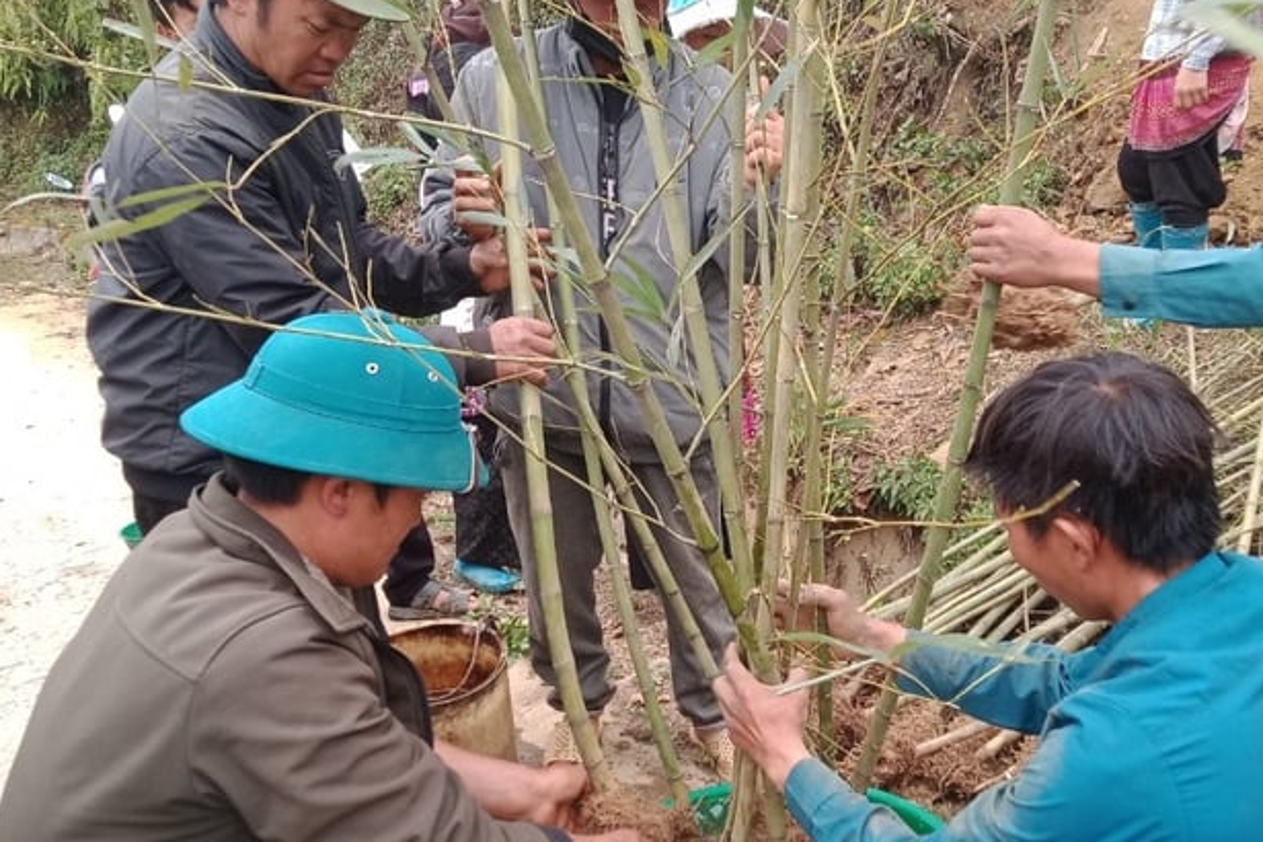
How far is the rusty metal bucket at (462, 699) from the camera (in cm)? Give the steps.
Opposite edges: (472, 620), (472, 752)
True span ~ 29.2 cm
Span in the image = 752 - 620 = 132 px
Focal length ~ 1260 px
Depth = focal length * true span / span in the image = 1260 * 29.2 / 132 = 278.7 cm
